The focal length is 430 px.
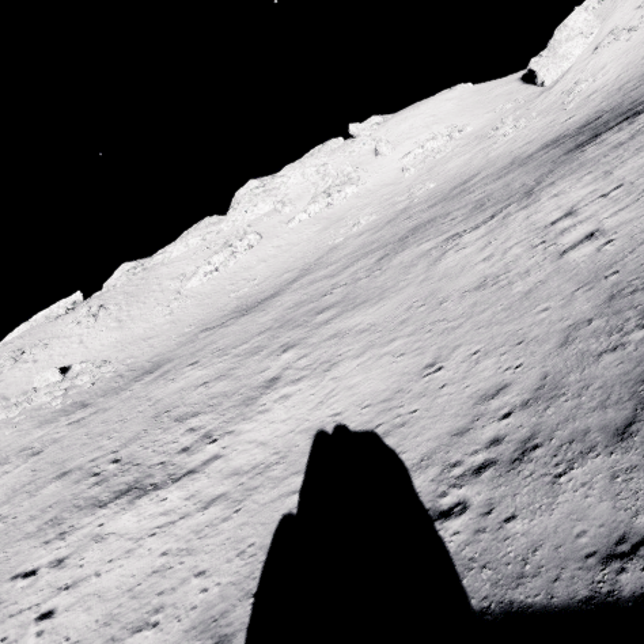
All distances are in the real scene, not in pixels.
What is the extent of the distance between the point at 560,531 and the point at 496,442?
314cm

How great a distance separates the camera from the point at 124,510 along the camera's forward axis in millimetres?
18797

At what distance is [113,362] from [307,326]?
1047 inches

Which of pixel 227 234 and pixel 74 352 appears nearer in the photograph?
pixel 74 352

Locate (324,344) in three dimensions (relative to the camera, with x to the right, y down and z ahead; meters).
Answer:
(0.19, 1.12, 23.14)

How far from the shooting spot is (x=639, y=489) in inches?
280

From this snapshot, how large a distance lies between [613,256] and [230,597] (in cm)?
1509

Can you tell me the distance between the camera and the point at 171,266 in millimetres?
64734

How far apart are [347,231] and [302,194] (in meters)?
21.1

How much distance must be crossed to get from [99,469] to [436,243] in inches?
879

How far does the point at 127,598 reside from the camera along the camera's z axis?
14014 millimetres

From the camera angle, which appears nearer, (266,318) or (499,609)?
(499,609)

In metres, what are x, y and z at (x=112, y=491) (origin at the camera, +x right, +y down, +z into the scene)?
(-9.31, 7.52, 20.75)

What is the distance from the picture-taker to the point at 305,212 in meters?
60.6

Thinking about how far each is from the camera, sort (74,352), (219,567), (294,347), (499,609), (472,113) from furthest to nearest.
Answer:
(472,113)
(74,352)
(294,347)
(219,567)
(499,609)

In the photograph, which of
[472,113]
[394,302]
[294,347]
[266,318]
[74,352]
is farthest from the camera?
[472,113]

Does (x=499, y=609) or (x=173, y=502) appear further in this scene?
(x=173, y=502)

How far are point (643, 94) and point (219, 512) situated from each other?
39.9 metres

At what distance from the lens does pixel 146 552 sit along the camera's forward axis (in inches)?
616

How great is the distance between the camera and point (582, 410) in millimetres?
9437

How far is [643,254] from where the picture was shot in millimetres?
12306

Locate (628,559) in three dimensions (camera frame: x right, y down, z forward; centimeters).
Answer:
(469, 361, 642)

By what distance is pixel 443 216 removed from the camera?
1264 inches
